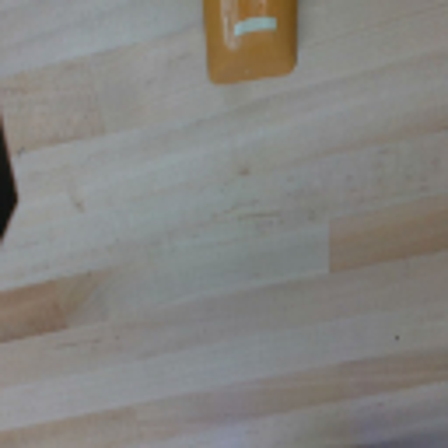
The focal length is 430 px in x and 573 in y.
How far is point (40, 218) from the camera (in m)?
0.286
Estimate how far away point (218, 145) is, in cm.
26.7
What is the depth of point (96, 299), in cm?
31.7
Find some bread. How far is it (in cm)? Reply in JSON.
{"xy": [250, 40], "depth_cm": 21.7}
